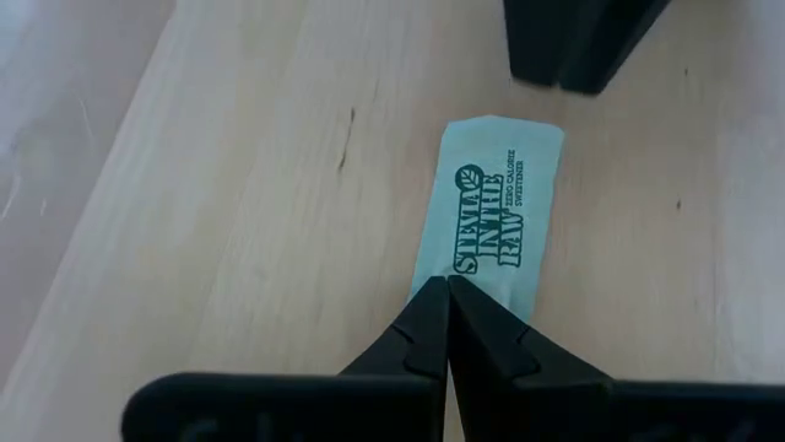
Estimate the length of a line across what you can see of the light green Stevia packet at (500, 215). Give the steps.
Actual size ≈ 3.2 cm
Edge pixels: (429, 202), (547, 224)
Size in pixels = √((547 − 429)² + (224 − 202)²) = 120 px
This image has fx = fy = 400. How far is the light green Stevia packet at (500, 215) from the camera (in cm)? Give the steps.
Depth = focal length × actual size ÷ size in pixels = 400 × 3.2 ÷ 120 = 10.7 cm
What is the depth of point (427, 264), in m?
0.106
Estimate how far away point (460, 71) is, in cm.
12.3
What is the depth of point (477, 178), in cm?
10.7
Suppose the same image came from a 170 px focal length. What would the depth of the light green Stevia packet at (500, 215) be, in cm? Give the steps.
Depth = focal length × actual size ÷ size in pixels = 170 × 3.2 ÷ 120 = 4.5 cm
